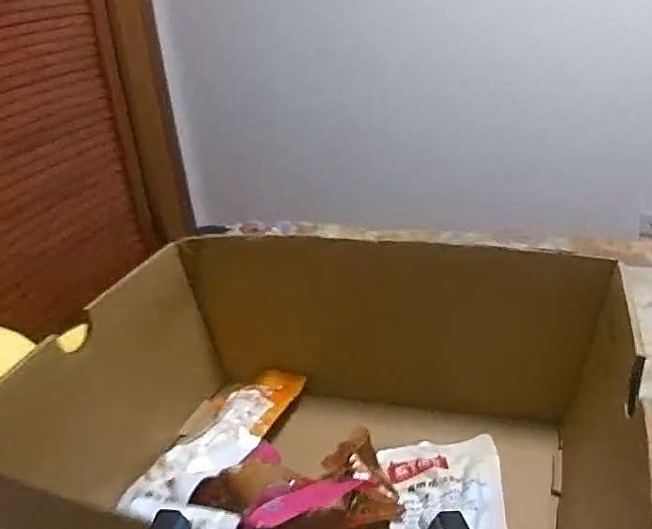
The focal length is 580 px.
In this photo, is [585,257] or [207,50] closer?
[585,257]

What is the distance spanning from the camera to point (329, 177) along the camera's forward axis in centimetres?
226.8

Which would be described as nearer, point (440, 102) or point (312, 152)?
point (440, 102)

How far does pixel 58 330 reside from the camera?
107.9 cm

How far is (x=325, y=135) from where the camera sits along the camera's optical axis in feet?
7.210

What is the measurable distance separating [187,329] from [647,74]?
187.7cm

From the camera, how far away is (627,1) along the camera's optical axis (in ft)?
5.270

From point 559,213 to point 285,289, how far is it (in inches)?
72.72

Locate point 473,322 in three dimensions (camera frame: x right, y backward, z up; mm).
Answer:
(94, -363, -36)

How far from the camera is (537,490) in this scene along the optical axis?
1.030 ft

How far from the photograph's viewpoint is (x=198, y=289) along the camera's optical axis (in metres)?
0.433

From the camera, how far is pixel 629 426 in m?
0.208

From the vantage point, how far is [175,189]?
2271 millimetres

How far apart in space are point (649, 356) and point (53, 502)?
0.954 metres

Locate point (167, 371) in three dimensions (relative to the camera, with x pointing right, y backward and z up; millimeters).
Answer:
(-113, -398, -75)

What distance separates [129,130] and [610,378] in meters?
1.222

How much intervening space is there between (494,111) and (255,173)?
0.984 meters

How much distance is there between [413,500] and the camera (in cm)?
31.3

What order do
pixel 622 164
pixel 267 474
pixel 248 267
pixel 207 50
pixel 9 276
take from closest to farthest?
pixel 267 474
pixel 248 267
pixel 9 276
pixel 622 164
pixel 207 50

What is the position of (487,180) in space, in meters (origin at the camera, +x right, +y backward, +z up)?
(0.584, -2.059, 0.320)

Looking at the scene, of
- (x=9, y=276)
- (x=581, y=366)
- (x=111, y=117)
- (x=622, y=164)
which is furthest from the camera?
(x=622, y=164)

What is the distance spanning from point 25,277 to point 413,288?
0.885 metres
